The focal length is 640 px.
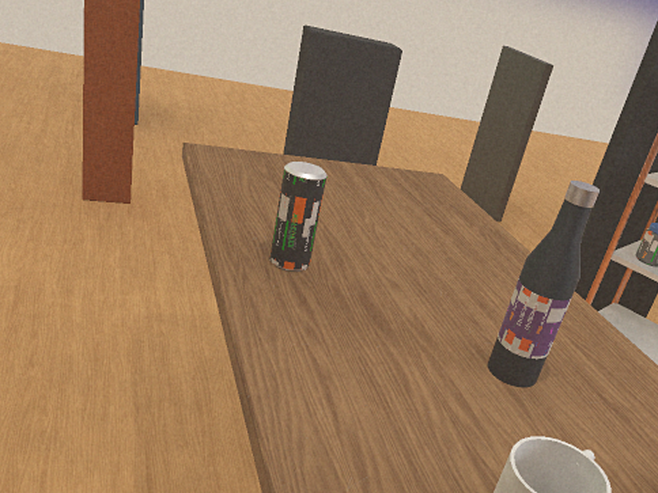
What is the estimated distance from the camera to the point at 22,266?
1.983 meters

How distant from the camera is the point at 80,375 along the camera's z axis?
1.580 meters

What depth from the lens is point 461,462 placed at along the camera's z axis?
560 mm

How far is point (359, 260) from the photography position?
0.914m

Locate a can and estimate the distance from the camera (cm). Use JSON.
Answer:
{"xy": [297, 216], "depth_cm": 80.5}

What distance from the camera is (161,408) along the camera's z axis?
152.0cm

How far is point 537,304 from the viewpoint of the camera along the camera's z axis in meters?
0.648

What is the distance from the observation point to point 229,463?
139.0cm

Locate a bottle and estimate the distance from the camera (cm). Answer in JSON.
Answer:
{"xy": [543, 294], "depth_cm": 64.2}
